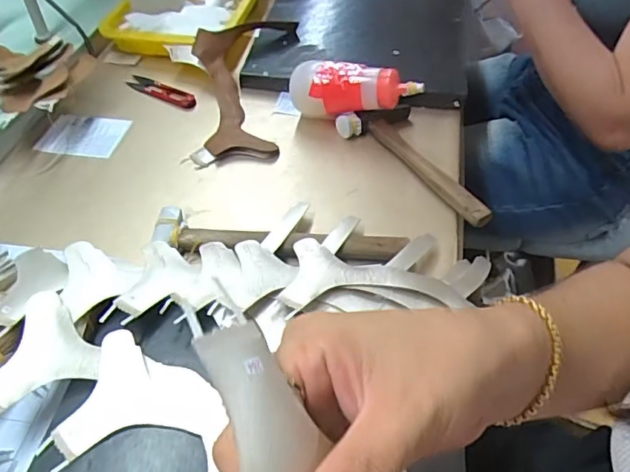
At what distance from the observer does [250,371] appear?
16.2cm

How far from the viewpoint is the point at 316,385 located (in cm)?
17.7

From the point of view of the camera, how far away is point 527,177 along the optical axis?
28.42 inches

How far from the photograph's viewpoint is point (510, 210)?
757 millimetres

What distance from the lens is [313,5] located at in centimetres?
80.7

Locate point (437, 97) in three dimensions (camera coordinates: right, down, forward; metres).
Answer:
(0.155, -0.175, 0.661)

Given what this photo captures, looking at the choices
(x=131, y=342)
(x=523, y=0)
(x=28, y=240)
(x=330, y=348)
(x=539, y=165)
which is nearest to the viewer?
(x=330, y=348)

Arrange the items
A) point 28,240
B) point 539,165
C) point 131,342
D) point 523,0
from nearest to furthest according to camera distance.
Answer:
point 131,342 → point 28,240 → point 523,0 → point 539,165

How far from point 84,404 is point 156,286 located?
0.107 meters

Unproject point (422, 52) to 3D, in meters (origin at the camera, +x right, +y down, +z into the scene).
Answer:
(0.148, -0.254, 0.722)

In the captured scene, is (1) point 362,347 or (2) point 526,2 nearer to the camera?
(1) point 362,347

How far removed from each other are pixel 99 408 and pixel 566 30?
615mm

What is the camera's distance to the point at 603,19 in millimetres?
603

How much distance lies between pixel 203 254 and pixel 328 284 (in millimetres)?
124

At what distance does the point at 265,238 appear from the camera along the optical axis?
50.5cm

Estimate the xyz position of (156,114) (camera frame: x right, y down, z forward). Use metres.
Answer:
(-0.206, -0.158, 0.679)

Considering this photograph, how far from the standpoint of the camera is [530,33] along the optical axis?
1.965 ft

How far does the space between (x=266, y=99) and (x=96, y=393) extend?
43.9cm

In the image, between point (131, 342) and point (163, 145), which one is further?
point (163, 145)

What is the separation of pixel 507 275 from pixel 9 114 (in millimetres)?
992

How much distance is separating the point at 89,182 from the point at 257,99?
9.37 inches

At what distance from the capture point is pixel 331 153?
62.3cm

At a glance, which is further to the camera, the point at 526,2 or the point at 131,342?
the point at 526,2
